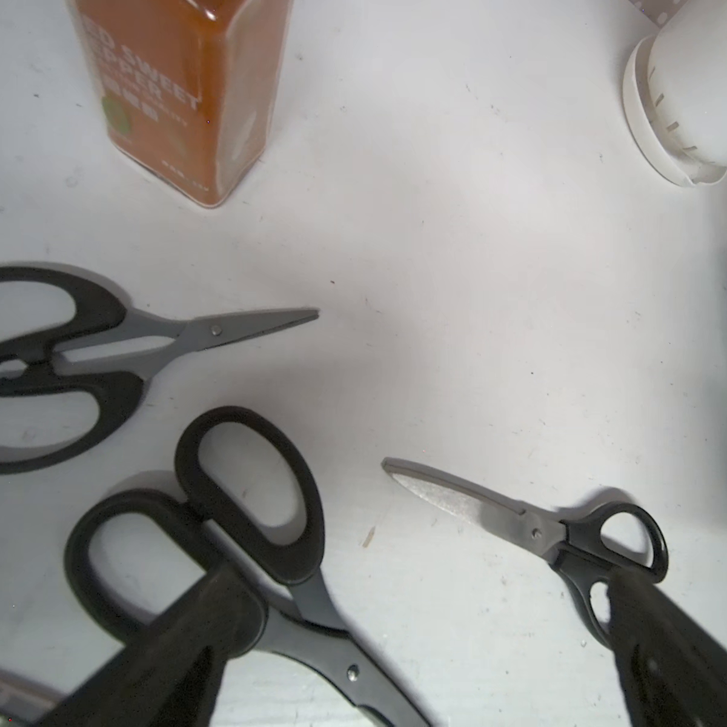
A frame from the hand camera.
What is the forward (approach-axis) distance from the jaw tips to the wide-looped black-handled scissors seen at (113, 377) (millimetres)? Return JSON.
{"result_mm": 56}

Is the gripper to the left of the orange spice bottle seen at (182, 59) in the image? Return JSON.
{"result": false}

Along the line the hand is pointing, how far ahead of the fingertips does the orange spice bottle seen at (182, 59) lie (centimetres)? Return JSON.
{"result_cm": 6.1}

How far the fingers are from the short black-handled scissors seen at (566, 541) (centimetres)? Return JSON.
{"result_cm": 13.4}

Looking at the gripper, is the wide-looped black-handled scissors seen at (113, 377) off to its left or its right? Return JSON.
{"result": "left"}

